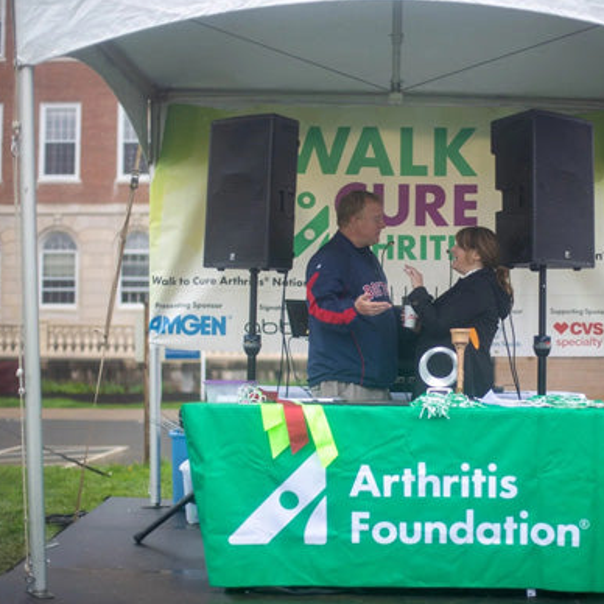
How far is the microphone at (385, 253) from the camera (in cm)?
630.1
